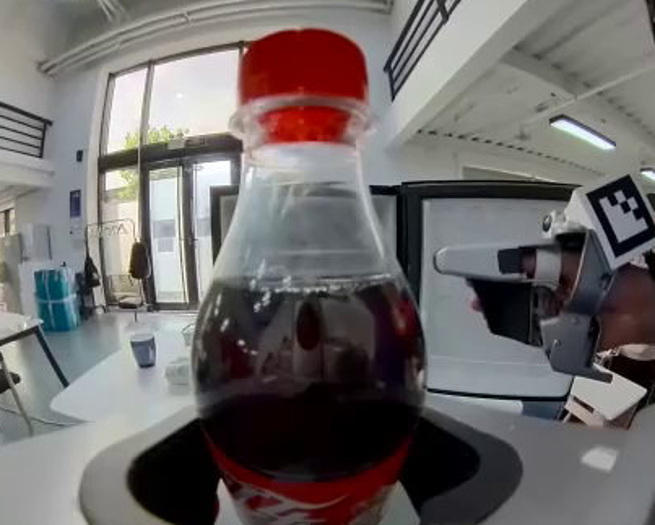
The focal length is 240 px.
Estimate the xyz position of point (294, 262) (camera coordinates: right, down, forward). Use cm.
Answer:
(-1.0, 0.0, 7.6)

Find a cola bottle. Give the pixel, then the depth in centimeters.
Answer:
(304,348), 6.8 centimeters

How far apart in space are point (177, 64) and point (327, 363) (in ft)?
16.71

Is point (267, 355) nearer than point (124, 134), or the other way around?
point (267, 355)

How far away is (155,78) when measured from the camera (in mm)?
2992

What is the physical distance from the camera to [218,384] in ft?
0.24

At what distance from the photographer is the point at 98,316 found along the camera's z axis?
2.98 metres

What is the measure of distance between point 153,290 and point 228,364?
4.35 metres

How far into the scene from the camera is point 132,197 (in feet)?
10.40

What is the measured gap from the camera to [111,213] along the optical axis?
313.7 centimetres

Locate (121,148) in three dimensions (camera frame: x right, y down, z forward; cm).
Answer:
(-334.3, -194.0, 305.1)

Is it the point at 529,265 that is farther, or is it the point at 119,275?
the point at 119,275

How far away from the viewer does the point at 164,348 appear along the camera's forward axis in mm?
725

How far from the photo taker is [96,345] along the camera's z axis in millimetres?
2127

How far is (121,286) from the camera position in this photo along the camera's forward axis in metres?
3.25

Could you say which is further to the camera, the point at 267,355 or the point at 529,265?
the point at 529,265

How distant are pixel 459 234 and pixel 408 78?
285.2 cm

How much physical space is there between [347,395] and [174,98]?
15.444 feet

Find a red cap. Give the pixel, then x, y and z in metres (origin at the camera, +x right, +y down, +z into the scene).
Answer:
[301,72], at (-0.007, -0.064, 0.070)
